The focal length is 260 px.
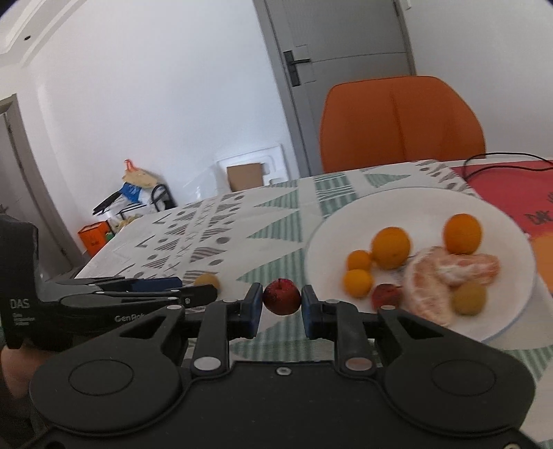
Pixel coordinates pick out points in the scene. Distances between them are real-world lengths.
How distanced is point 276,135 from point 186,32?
37.85 inches

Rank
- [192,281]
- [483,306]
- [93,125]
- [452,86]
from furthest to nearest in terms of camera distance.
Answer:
[93,125], [452,86], [192,281], [483,306]

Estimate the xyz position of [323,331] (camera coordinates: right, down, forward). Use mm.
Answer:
(15, 40, 93)

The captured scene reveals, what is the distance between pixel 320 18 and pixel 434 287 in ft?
5.31

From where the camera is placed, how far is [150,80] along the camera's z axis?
55.16 inches

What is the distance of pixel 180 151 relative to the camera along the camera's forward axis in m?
1.67

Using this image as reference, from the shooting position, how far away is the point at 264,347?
0.19 m

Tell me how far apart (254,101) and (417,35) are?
42.95 inches

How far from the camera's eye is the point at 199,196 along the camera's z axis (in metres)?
1.61

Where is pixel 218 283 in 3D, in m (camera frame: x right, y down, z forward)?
(-0.069, 0.058, 0.263)

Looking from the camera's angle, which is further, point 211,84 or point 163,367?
point 211,84

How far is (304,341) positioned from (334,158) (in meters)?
0.50

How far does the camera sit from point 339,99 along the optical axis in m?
0.61

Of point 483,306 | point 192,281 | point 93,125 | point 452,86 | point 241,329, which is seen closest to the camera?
point 241,329

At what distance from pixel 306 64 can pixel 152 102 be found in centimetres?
107.8

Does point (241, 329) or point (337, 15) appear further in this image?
point (337, 15)

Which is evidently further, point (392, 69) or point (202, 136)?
point (202, 136)

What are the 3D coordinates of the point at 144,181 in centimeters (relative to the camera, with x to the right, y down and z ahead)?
(-101.2, -34.2, 166.9)

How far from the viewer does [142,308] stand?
144 mm

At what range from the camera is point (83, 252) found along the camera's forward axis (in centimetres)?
217.0

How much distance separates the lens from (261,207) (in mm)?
402

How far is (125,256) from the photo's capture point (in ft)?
1.29

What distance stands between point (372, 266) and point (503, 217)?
0.473 feet
